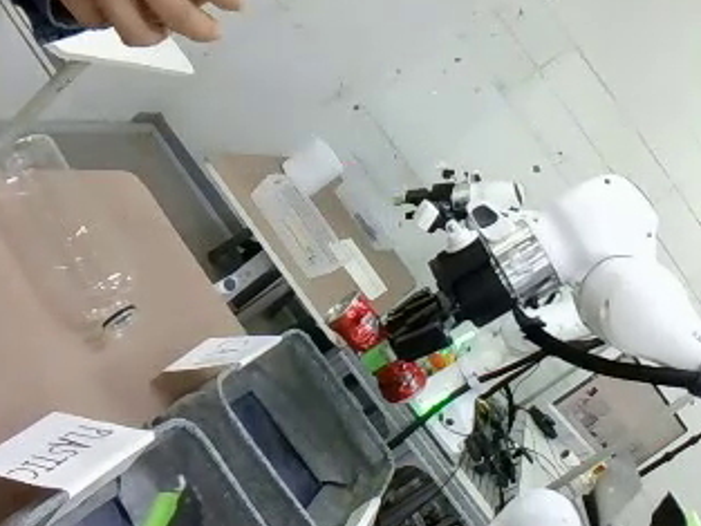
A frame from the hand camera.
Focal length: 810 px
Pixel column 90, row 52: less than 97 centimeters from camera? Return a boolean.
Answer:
False
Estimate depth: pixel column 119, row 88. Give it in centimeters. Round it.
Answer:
Somewhere near 312 centimeters.
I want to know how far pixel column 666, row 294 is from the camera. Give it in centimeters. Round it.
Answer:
Estimated at 76 centimeters.
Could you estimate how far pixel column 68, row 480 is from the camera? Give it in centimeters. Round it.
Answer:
Pixel column 68, row 480 sits about 53 centimeters away.
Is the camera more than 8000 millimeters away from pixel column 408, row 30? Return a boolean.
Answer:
False
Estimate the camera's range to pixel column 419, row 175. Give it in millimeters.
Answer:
I'd say 3329 millimeters.
